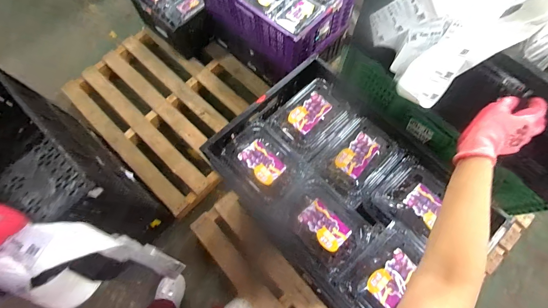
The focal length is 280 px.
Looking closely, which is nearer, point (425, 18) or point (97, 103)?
point (425, 18)

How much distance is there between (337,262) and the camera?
0.65 meters

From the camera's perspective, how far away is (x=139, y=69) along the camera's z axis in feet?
5.19

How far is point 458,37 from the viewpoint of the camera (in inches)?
18.96

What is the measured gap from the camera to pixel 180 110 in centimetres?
150.0

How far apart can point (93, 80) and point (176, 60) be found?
1.481 ft

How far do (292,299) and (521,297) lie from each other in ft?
3.25

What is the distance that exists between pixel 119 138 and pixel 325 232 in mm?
1241

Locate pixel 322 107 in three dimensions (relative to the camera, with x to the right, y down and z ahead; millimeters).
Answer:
(124, -119, 716)

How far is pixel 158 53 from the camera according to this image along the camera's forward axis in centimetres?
160.6

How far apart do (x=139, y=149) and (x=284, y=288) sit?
3.239 ft

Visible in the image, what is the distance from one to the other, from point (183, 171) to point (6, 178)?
0.62 meters

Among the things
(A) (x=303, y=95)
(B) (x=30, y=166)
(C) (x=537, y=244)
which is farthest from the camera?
(C) (x=537, y=244)

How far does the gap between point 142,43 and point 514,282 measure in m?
2.22

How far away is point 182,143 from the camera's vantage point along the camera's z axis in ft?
4.65

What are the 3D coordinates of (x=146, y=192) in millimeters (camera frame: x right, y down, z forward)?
(-524, 159, 1149)

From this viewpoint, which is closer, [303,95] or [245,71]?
[303,95]

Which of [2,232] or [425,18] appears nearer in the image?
[2,232]

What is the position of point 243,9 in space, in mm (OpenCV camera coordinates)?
(-123, -591, 1147)

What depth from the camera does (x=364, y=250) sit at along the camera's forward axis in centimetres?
61.8

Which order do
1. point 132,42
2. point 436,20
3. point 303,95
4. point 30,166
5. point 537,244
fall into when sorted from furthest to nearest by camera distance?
point 132,42 > point 537,244 > point 30,166 > point 303,95 > point 436,20

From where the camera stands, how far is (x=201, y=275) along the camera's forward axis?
131.0 cm

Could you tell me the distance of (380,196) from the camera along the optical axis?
665 mm
